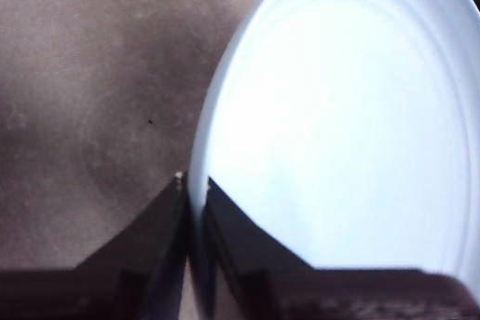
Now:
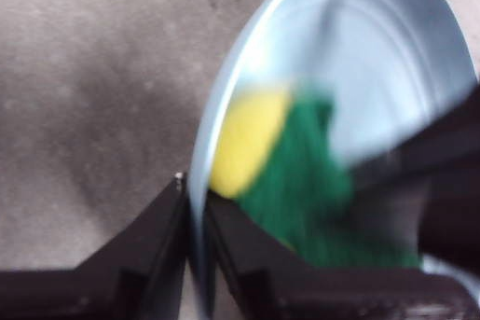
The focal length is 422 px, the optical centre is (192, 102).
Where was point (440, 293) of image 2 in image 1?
on the gripper
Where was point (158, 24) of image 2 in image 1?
hidden
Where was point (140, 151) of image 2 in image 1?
hidden
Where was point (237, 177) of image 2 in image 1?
moved
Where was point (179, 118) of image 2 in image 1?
hidden
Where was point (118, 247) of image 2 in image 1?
on the gripper
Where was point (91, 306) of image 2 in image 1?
on the gripper
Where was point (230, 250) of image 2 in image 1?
on the gripper
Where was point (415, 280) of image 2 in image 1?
on the gripper
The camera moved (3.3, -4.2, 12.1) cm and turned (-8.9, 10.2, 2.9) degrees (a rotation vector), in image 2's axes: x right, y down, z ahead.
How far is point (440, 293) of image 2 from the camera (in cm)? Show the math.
Match in image 1: it moves with the camera, so can't triangulate
Depth ≈ 5.3 cm
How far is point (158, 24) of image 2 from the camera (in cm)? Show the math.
Match in image 1: hidden, so can't triangulate
Depth ≈ 29.1 cm
